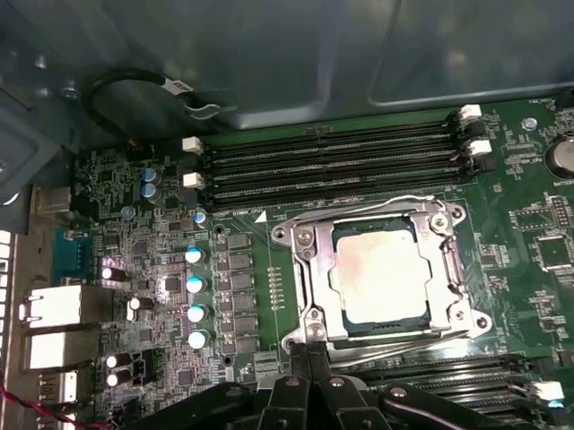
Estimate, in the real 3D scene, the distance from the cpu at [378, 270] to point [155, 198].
12.5cm

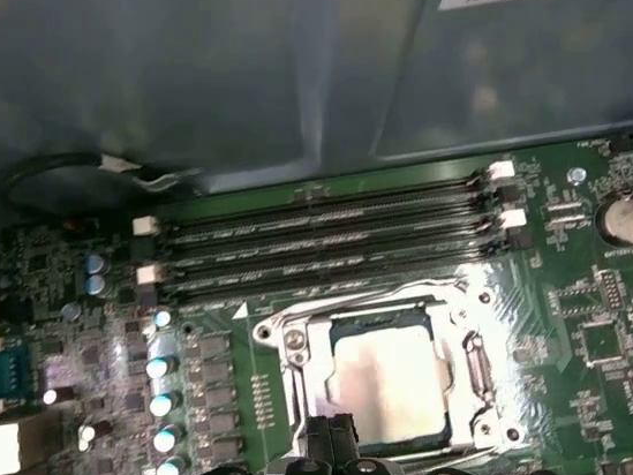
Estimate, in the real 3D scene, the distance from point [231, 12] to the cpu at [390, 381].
14.3cm

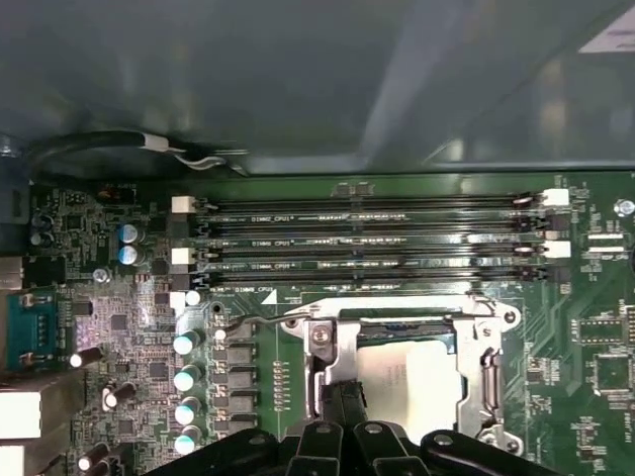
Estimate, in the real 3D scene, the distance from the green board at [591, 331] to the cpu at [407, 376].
8.4cm

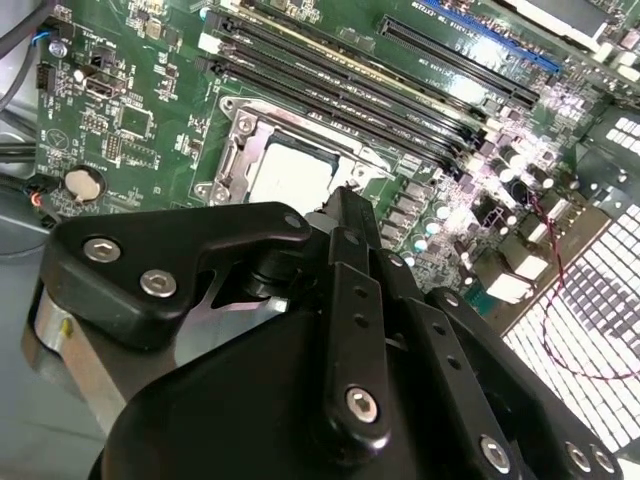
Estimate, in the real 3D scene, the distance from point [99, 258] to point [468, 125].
19.9cm

